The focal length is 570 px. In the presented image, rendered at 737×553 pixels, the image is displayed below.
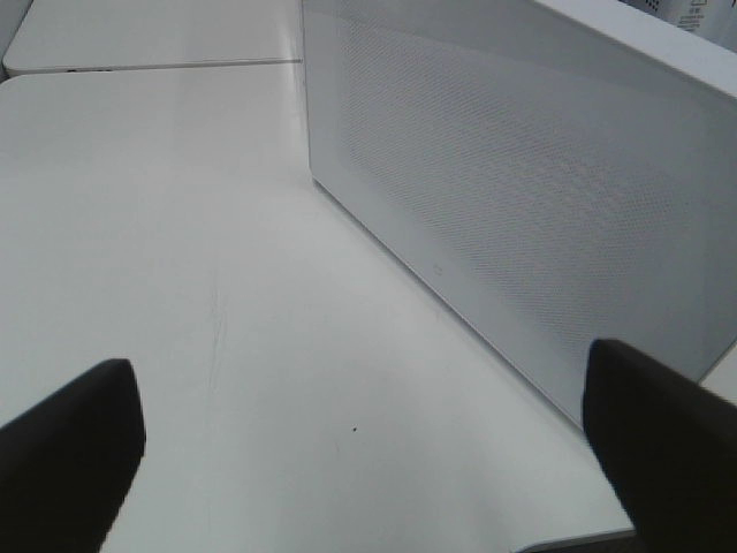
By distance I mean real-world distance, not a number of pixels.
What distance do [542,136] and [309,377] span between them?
0.233 metres

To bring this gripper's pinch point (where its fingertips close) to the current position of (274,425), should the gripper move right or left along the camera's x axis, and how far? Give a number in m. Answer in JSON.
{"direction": "left", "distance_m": 0.062}

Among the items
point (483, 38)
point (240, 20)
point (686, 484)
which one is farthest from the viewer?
point (240, 20)

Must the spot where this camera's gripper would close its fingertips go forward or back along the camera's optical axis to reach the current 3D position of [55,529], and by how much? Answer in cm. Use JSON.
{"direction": "back", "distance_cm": 3.1}

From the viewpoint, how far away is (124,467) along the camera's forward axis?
4.44 inches

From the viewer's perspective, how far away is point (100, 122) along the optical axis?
2.021 feet

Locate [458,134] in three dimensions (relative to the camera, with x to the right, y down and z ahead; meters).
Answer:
(0.056, -0.071, 0.346)

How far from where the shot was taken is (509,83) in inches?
11.64

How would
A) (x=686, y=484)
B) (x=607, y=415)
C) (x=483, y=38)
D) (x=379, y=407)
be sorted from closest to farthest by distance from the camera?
(x=686, y=484), (x=607, y=415), (x=483, y=38), (x=379, y=407)

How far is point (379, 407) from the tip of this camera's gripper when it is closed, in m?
0.288

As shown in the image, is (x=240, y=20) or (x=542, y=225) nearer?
(x=542, y=225)

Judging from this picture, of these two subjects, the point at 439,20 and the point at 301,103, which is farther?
the point at 301,103

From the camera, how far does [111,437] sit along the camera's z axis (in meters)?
0.107

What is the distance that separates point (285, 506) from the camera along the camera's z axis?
352 mm

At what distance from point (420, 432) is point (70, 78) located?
57.8cm

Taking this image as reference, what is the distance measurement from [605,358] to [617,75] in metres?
0.175

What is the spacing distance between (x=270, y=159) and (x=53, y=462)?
1.674 feet

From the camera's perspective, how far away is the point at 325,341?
43.4 cm

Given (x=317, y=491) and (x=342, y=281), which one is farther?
(x=342, y=281)

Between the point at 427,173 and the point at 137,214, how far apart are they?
284 mm

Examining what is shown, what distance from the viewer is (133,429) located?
0.117 metres

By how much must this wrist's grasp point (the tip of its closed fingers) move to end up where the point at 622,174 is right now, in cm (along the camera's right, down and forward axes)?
(11.9, -6.7, 14.4)

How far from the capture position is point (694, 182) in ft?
0.782

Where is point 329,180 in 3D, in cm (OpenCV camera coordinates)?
(-3.3, -6.5, 52.2)

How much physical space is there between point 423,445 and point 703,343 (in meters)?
0.184

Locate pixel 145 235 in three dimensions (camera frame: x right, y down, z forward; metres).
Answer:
(-0.195, -0.014, 0.504)

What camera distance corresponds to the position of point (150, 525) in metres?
0.343
